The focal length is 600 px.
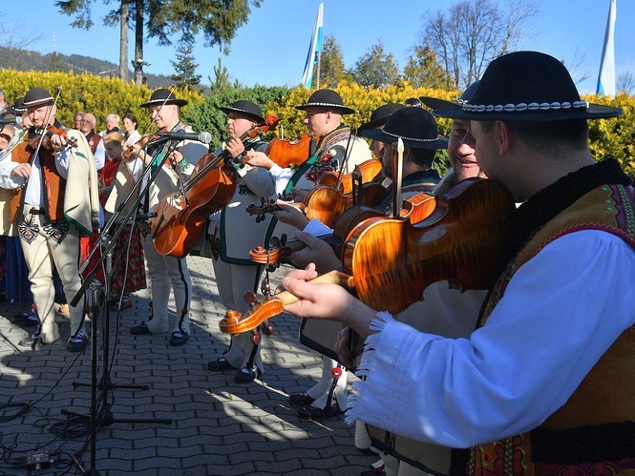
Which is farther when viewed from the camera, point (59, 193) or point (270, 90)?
point (270, 90)

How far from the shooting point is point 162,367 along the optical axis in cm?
537

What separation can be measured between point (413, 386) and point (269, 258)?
1106 mm

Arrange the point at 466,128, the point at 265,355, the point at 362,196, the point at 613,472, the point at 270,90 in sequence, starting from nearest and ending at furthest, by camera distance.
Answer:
the point at 613,472
the point at 466,128
the point at 362,196
the point at 265,355
the point at 270,90

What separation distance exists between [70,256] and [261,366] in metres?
2.13

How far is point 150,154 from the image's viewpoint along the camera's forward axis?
454 centimetres

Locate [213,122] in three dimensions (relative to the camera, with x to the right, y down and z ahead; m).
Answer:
(-2.33, -2.59, 13.55)

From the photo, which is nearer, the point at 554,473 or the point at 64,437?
the point at 554,473

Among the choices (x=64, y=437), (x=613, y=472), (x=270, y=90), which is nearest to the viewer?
(x=613, y=472)

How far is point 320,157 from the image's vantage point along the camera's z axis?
4645 millimetres

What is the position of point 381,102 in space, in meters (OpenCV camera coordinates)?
(1.13, -2.38, 10.61)

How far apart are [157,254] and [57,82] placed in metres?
11.3

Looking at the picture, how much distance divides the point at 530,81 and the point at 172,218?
157 inches

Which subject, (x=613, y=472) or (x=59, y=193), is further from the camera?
(x=59, y=193)

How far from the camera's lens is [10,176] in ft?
18.3

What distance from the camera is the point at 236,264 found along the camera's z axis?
5.11 meters

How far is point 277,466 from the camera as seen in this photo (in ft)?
12.2

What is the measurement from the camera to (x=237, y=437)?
4100mm

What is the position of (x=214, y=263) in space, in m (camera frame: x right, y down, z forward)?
(-0.94, 0.23, 5.49)

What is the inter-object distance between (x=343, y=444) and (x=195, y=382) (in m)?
1.55

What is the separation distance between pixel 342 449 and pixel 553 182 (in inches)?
116

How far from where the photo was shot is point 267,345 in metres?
6.04

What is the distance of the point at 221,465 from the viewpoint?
3.72 m
